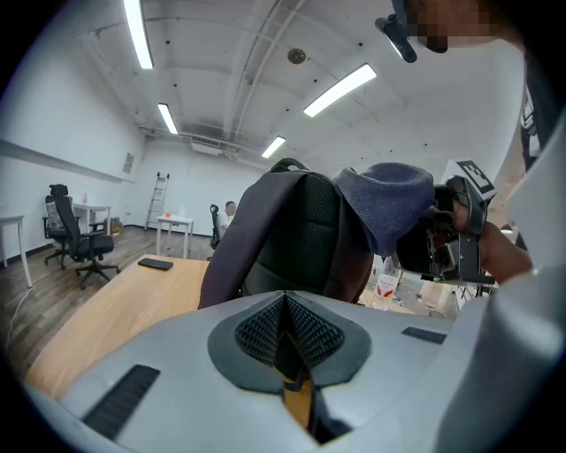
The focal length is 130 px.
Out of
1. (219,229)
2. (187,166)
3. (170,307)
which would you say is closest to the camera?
(170,307)

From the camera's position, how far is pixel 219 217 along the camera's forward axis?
2312 millimetres

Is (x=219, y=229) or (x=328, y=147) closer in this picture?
(x=219, y=229)

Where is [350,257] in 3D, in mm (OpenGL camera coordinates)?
(81, -37, -150)

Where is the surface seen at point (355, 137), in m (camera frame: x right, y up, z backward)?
(2.041, 2.518, -3.106)

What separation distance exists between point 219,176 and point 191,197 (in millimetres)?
1177

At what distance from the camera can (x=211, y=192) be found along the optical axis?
408.7 centimetres

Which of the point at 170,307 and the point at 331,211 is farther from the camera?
the point at 170,307

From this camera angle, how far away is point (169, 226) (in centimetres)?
245.6

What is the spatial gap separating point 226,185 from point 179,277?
439.4 centimetres

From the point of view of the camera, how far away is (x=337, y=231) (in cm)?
14.4

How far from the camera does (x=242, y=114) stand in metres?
2.596

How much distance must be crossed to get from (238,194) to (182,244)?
2.429m

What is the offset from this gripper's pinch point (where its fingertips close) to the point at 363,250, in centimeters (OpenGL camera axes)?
(9.4, 2.2, -4.5)

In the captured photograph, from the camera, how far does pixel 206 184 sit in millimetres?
3985

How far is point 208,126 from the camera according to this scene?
3129 mm

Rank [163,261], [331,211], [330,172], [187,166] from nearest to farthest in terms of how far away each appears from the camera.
[331,211] < [163,261] < [187,166] < [330,172]

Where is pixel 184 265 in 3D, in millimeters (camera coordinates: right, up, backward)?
(-527, -209, -601)

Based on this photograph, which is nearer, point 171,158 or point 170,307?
point 170,307

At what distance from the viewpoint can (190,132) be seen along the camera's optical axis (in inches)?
127.63

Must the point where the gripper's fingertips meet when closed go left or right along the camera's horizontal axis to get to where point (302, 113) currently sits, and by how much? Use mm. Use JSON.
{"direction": "right", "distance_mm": 438}

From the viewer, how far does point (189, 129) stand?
309.9cm

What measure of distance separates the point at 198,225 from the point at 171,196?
1308 millimetres

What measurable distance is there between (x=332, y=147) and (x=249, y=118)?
2.684 meters

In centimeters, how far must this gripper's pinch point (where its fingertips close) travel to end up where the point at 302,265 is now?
5.2

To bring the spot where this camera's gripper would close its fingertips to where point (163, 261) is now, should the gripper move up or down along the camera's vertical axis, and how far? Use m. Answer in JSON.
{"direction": "down", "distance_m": 0.130}

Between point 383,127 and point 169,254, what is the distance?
568.9 centimetres
